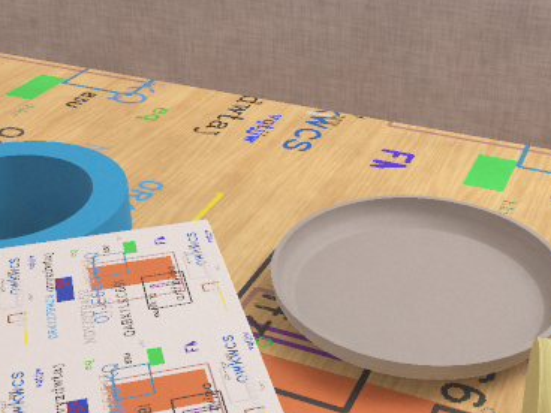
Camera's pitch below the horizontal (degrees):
30°
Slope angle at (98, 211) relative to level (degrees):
0°
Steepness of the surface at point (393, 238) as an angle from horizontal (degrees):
0°
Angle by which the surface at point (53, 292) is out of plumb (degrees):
90°
